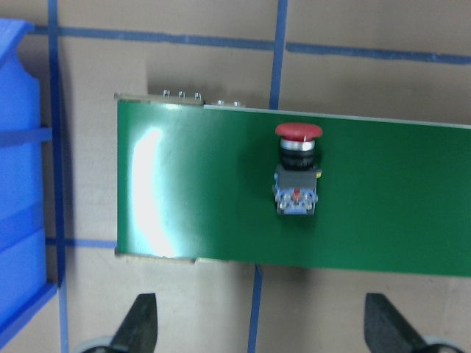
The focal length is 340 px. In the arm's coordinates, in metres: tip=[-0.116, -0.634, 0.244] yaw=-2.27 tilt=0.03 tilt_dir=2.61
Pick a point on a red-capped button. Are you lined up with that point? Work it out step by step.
Red-capped button: at (291, 132)
Spot straight below the gripper: (250, 212)
Gap right in the picture ≈ 0.036 m
Gap up in the picture ≈ 0.076 m
Picture right, in the arm's axes = (cos(yaw), sin(yaw)) = (cos(-2.27), sin(-2.27)) = (-0.644, -0.765)
Picture up, in the arm's axes = (-sin(yaw), cos(yaw)) = (0.765, -0.644)
Move = gap right × picture right + gap up × picture up = 0.036 × (-0.644, -0.765) + 0.076 × (0.765, -0.644) = (0.035, -0.076) m
New position = tip + move = (-0.116, -0.634) + (0.035, -0.076) = (-0.081, -0.710) m
Distance to move = √(0.035² + (-0.076)²) = 0.084 m
Lined up (within 0.02 m)? 0.084 ≥ 0.02, so no
